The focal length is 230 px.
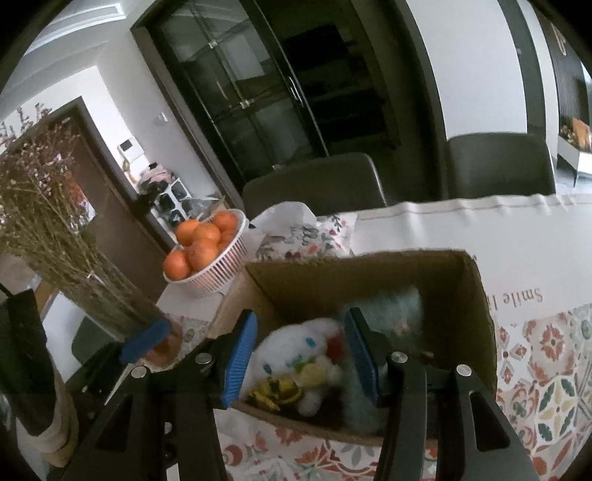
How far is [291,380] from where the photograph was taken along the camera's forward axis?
0.186m

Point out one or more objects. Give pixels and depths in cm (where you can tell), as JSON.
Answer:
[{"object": "grey-green toy", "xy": [389, 311]}, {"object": "cardboard box", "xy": [477, 307], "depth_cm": 12.8}]

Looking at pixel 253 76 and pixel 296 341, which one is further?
pixel 253 76

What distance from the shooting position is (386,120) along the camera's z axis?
3.815 ft

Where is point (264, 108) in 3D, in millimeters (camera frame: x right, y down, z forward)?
(-216, -907, 1200)

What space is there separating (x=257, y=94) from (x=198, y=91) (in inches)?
17.98

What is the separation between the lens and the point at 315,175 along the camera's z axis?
0.516 m

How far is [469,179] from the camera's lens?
39.6 centimetres

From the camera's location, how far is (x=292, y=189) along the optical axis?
1.805 ft

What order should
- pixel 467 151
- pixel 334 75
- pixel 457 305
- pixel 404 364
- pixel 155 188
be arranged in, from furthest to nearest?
pixel 155 188
pixel 334 75
pixel 467 151
pixel 457 305
pixel 404 364

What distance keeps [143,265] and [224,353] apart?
207.5cm

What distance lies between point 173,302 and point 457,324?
1.993 feet

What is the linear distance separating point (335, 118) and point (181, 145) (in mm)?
1111

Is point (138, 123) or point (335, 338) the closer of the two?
point (335, 338)

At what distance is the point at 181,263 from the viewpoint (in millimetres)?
443

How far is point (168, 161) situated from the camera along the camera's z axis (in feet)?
4.926

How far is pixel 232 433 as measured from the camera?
245mm

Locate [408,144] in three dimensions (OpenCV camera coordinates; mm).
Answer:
(706, -711, 1231)
